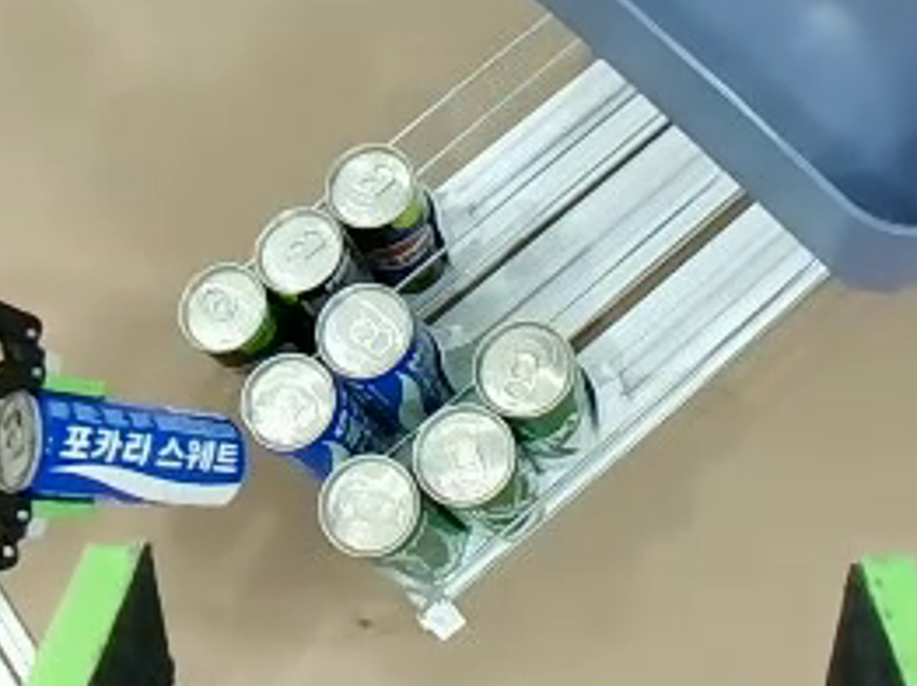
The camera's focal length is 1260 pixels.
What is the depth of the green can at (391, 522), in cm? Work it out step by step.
Actual span: about 4.4 cm
Endpoints: (357, 557), (419, 495)
Span in the image = sqrt((419 - 357)^2 + (557 - 495)^2) = 88 px
Distance = focal length * actual span / span in the image = 1260 * 4.4 / 88 = 63.0 cm
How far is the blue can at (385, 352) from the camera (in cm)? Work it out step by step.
Actual span: about 4.9 cm
Endpoints: (348, 384), (420, 323)
Span in the image = sqrt((420 - 348)^2 + (384 - 323)^2) = 94 px
Distance = focal length * actual span / span in the image = 1260 * 4.9 / 94 = 65.7 cm
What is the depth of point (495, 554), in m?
0.721
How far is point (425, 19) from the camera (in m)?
0.884
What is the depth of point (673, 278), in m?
0.773
